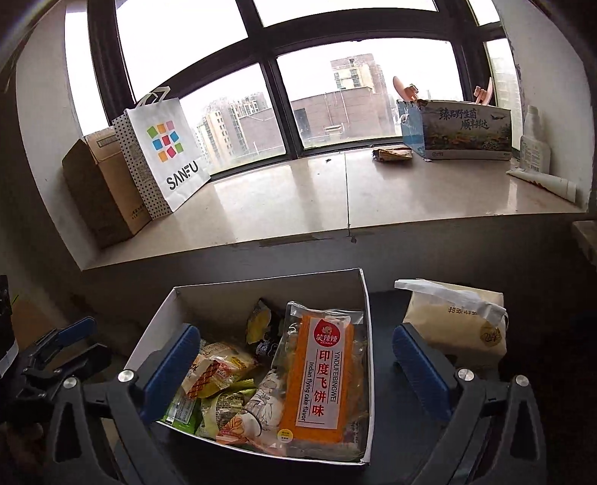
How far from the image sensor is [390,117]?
0.709 m

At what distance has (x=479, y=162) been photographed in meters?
0.446

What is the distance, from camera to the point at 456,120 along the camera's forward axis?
0.431 metres

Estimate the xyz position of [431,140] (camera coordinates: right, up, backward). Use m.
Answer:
(0.333, 0.262, -0.480)

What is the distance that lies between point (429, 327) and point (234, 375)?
23.6cm

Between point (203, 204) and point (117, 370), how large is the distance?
2.495 feet

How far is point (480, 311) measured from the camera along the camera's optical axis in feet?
0.517

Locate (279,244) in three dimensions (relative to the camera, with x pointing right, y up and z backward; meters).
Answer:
(-0.029, -0.003, -0.360)

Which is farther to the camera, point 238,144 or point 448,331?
point 238,144

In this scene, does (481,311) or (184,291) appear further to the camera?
(184,291)

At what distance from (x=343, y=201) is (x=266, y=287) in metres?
0.212

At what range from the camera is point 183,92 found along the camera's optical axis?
72.0 centimetres

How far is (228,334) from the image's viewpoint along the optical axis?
35.6 centimetres

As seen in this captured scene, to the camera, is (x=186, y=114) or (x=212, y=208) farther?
(x=186, y=114)

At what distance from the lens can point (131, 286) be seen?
0.526m

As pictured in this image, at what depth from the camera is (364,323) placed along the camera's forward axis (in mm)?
228

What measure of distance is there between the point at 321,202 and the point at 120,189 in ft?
2.112
